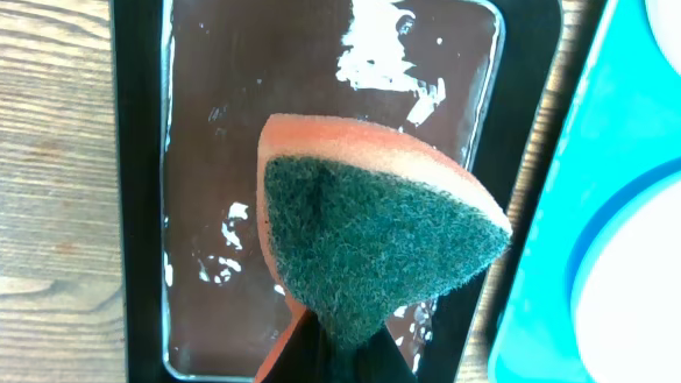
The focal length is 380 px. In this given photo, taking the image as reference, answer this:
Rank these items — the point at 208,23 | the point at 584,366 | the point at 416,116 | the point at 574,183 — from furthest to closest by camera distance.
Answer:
the point at 584,366 → the point at 574,183 → the point at 416,116 → the point at 208,23

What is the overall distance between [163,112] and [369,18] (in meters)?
0.118

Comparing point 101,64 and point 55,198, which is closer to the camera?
point 101,64

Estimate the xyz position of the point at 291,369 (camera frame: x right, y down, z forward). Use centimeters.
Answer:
(-0.8, 2.9, 6.2)

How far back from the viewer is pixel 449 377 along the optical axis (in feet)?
0.768

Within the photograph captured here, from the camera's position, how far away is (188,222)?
22.0cm

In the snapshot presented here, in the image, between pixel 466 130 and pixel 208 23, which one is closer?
pixel 208 23

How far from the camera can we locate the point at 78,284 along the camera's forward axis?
9.16 inches

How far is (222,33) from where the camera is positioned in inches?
7.37

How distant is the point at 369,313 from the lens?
77mm

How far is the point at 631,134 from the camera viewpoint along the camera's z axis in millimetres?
220

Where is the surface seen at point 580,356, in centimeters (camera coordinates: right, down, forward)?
(17.6, 12.1, 27.5)

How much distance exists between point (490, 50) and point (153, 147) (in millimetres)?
184

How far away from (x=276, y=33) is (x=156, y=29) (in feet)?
0.187

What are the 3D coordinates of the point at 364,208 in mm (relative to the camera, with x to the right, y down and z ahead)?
(5, 3, 71)

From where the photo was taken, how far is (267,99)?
0.200 metres

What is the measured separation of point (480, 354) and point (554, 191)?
0.422 feet

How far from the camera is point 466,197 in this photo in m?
0.074

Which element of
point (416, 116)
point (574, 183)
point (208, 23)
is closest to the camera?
point (208, 23)

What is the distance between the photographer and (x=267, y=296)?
24.1 centimetres

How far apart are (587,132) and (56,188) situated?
306 millimetres

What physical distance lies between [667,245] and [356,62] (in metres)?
0.235

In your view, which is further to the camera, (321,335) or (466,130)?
(466,130)
